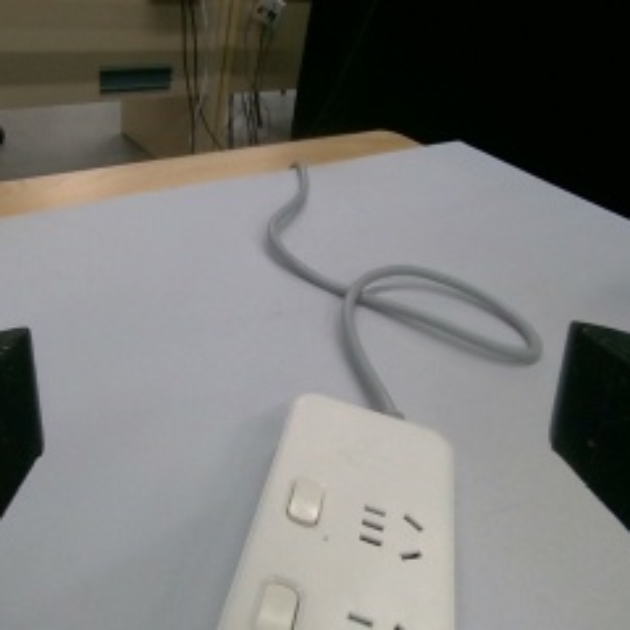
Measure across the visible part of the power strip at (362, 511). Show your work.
True span: about 7.4 cm
Endpoints: (258, 511), (452, 511)
Span in the image = 452 - 258 = 194 px
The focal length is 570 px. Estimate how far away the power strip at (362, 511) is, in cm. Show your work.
Distance = focal length * true span / span in the image = 570 * 7.4 / 194 = 21.7 cm
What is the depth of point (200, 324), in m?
0.33
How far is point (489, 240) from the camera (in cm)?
47.1
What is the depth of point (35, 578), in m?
0.20
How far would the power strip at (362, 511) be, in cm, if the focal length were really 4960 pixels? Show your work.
Distance = focal length * true span / span in the image = 4960 * 7.4 / 194 = 189.2 cm
